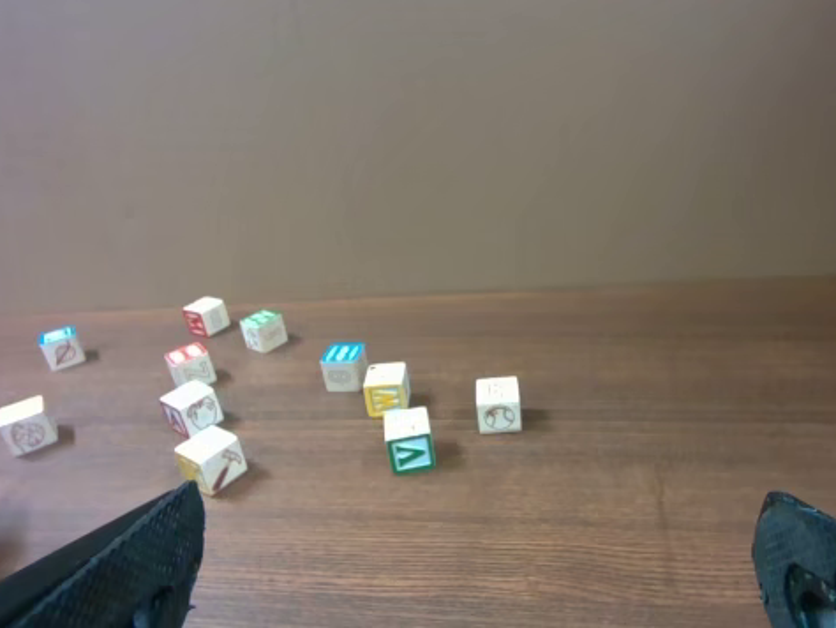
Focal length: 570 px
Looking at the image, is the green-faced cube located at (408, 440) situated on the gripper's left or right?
left
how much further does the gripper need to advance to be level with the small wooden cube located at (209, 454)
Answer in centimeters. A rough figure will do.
22
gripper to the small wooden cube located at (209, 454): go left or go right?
left
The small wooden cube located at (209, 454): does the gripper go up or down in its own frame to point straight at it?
down
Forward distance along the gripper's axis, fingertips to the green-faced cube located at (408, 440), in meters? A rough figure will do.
0.23
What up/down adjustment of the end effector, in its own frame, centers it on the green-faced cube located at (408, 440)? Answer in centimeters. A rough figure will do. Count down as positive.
16
